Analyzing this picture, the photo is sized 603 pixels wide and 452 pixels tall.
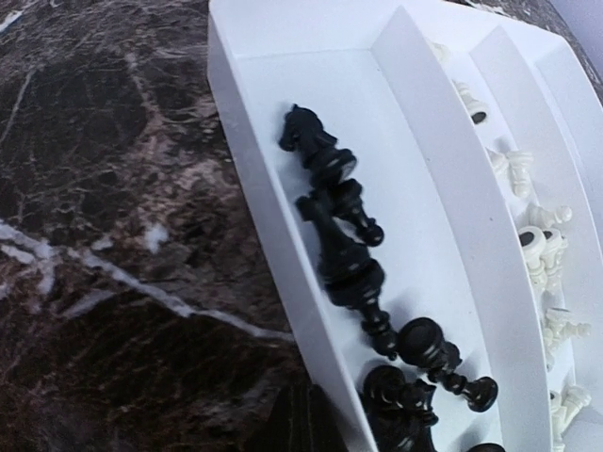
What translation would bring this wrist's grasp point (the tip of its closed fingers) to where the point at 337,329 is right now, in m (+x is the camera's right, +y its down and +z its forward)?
(0.012, -0.021, 0.010)

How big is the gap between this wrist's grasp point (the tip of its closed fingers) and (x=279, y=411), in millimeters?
20

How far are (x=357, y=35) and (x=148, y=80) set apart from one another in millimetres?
87

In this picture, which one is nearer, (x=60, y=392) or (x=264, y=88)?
(x=60, y=392)

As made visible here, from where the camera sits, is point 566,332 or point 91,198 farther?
point 566,332

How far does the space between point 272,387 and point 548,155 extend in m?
0.173

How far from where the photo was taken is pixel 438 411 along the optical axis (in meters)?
0.105

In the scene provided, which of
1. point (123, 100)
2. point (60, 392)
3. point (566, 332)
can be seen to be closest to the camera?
point (60, 392)

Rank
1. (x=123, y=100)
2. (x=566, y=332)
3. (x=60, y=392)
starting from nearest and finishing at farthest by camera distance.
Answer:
(x=60, y=392)
(x=123, y=100)
(x=566, y=332)

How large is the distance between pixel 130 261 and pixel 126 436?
0.193 ft

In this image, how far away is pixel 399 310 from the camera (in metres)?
0.110

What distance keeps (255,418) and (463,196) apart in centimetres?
11.0

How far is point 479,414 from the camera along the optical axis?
0.360 feet

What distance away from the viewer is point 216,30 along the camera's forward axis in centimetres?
8.2

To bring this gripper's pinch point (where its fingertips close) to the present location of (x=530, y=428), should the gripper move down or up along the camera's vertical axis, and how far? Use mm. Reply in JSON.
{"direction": "down", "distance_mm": 35}

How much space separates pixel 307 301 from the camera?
3.15 inches

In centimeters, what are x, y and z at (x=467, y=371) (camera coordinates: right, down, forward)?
(7.2, 6.0, 11.2)

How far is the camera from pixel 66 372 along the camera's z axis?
80 mm

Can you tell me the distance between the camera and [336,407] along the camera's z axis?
81mm

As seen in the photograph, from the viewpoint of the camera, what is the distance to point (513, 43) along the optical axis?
0.417ft

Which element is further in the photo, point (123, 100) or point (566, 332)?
point (566, 332)

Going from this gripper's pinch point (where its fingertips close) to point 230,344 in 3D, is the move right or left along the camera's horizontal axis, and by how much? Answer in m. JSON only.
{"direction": "left", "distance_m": 0.022}

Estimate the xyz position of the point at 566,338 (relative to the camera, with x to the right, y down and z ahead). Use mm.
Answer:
(149, 61, 125)

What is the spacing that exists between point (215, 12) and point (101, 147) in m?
0.059

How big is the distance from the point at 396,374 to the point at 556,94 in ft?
0.807

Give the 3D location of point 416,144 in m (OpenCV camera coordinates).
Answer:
(0.051, -0.035, 0.125)

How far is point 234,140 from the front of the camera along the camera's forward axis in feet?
0.327
